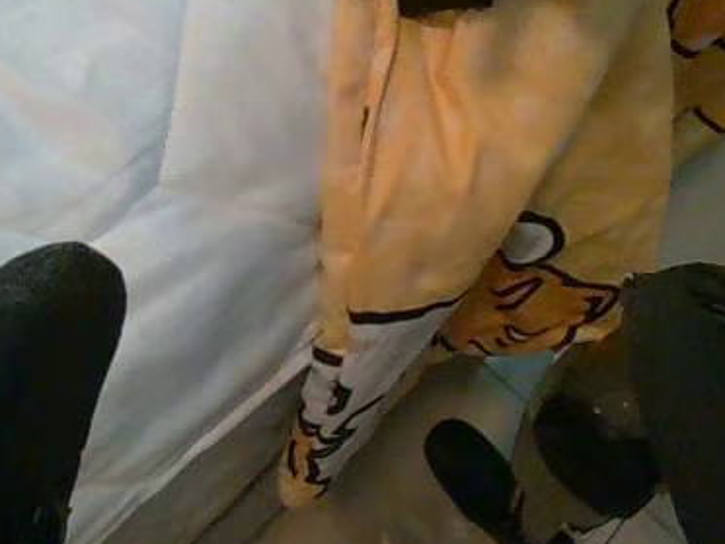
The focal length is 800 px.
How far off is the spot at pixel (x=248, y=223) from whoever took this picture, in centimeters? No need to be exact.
28 centimeters

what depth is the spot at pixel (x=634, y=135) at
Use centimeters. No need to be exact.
37 centimeters

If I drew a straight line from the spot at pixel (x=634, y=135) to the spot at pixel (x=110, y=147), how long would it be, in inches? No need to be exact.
9 inches

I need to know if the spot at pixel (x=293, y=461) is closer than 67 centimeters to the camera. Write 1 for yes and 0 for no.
1

